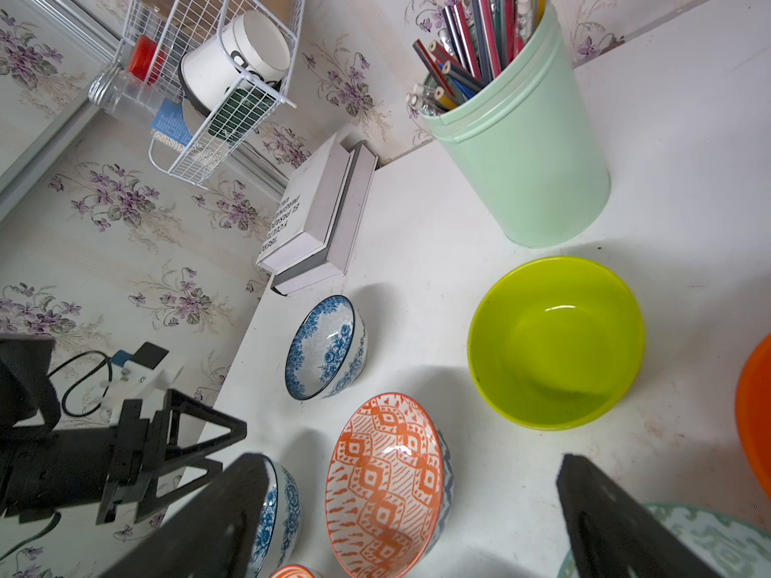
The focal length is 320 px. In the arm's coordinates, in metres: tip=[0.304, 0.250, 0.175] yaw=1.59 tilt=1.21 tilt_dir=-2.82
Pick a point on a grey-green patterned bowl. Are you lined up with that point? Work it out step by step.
Grey-green patterned bowl: pixel (738, 548)
Where the gripper would land if lowered straight down: (578, 513)
Error right in the picture ≈ 0.069 m
Error up in the picture ≈ -0.016 m
Picture right, in the arm's axes = (cos(yaw), sin(yaw)) = (cos(1.59), sin(1.59)) = (-0.019, 1.000)
Picture up, in the arm's axes = (-sin(yaw), cos(yaw)) = (-1.000, -0.019)
Move = error right × picture right + error up × picture up = 0.069 × (-0.019, 1.000) + (-0.016) × (-1.000, -0.019) = (0.015, 0.069) m
Target = tip + move = (0.304, 0.250) + (0.015, 0.069) = (0.319, 0.319) m
Distance to move = √(0.015² + 0.069²) = 0.071 m
Lined up (within 0.02 m)? 0.071 ≥ 0.02, so no
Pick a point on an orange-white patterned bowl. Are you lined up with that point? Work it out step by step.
Orange-white patterned bowl: pixel (391, 478)
Where the gripper would land if lowered straight down: (578, 513)
Error right in the picture ≈ -0.143 m
Error up in the picture ≈ 0.029 m
Picture right, in the arm's axes = (cos(yaw), sin(yaw)) = (cos(1.59), sin(1.59)) = (-0.019, 1.000)
Picture up, in the arm's axes = (-sin(yaw), cos(yaw)) = (-1.000, -0.019)
Move = error right × picture right + error up × picture up = -0.143 × (-0.019, 1.000) + 0.029 × (-1.000, -0.019) = (-0.026, -0.144) m
Target = tip + move = (0.304, 0.250) + (-0.026, -0.144) = (0.278, 0.106) m
Distance to move = √((-0.026)² + (-0.144)²) = 0.146 m
Lined up (within 0.02 m)? 0.146 ≥ 0.02, so no
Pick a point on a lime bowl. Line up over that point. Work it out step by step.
Lime bowl: pixel (555, 340)
Where the gripper would land if lowered straight down: (578, 513)
Error right in the picture ≈ 0.017 m, ignoring height (the point only appears left of the landing spot because of the viewpoint)
Error up in the picture ≈ 0.102 m
Picture right, in the arm's axes = (cos(yaw), sin(yaw)) = (cos(1.59), sin(1.59)) = (-0.019, 1.000)
Picture up, in the arm's axes = (-sin(yaw), cos(yaw)) = (-1.000, -0.019)
Move = error right × picture right + error up × picture up = 0.017 × (-0.019, 1.000) + 0.102 × (-1.000, -0.019) = (-0.102, 0.015) m
Target = tip + move = (0.304, 0.250) + (-0.102, 0.015) = (0.202, 0.265) m
Distance to move = √((-0.102)² + 0.015²) = 0.103 m
Lined up before the move (within 0.02 m)? 0.103 ≥ 0.02, so no
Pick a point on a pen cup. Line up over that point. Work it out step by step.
Pen cup: pixel (516, 137)
Where the gripper would land if lowered straight down: (578, 513)
Error right in the picture ≈ 0.050 m, ignoring height (the point only appears left of the landing spot because of the viewpoint)
Error up in the picture ≈ 0.192 m
Picture right, in the arm's axes = (cos(yaw), sin(yaw)) = (cos(1.59), sin(1.59)) = (-0.019, 1.000)
Picture up, in the arm's axes = (-sin(yaw), cos(yaw)) = (-1.000, -0.019)
Move = error right × picture right + error up × picture up = 0.050 × (-0.019, 1.000) + 0.192 × (-1.000, -0.019) = (-0.193, 0.046) m
Target = tip + move = (0.304, 0.250) + (-0.193, 0.046) = (0.111, 0.296) m
Distance to move = √((-0.193)² + 0.046²) = 0.198 m
Lined up before the move (within 0.02 m)? 0.198 ≥ 0.02, so no
